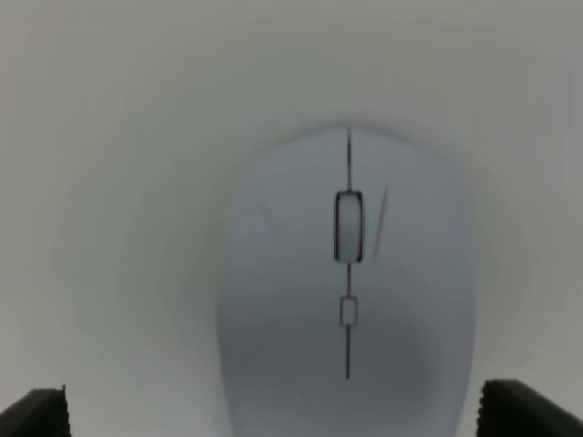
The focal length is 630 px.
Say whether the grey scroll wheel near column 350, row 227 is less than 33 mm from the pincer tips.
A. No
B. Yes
A
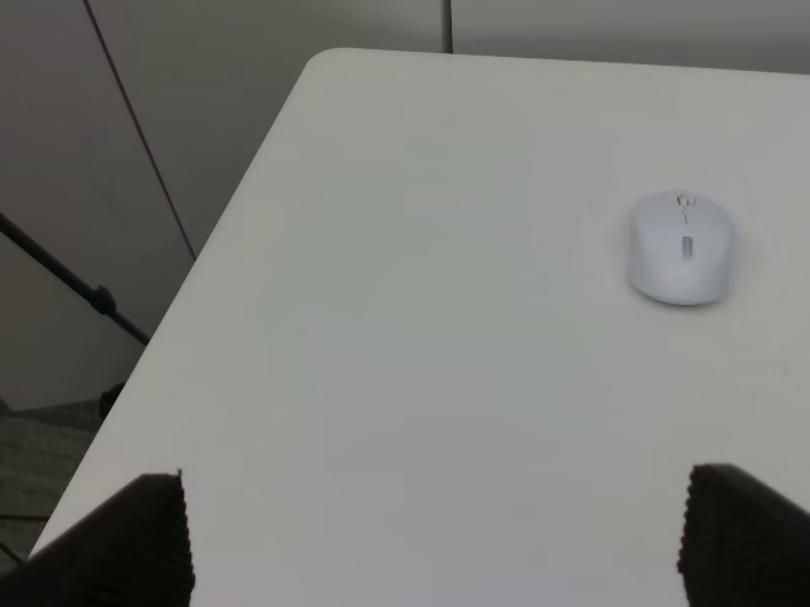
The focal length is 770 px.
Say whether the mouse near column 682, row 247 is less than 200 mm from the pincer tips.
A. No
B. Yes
A
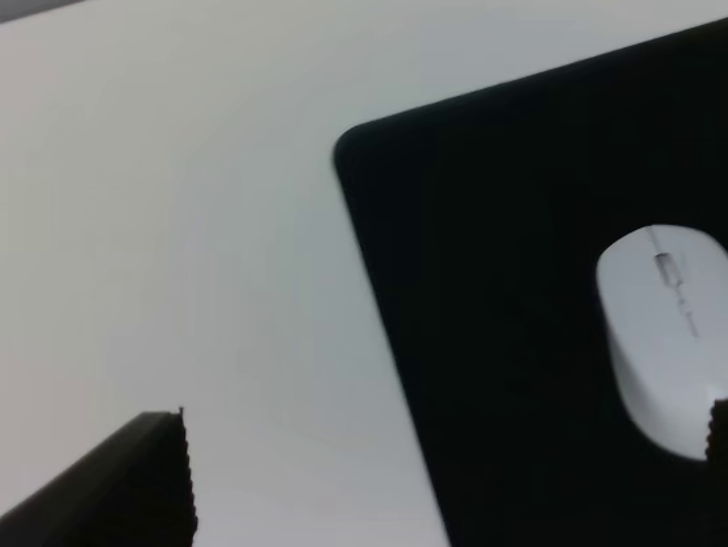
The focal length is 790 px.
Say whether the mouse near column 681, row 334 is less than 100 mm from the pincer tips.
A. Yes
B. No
B
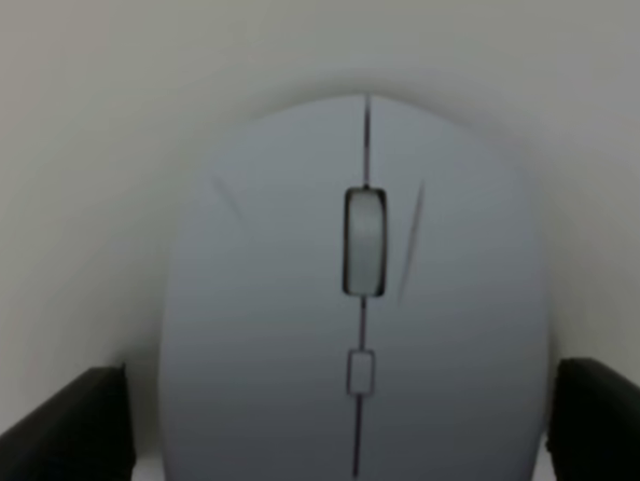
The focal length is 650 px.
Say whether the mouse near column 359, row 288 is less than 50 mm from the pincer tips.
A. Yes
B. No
A
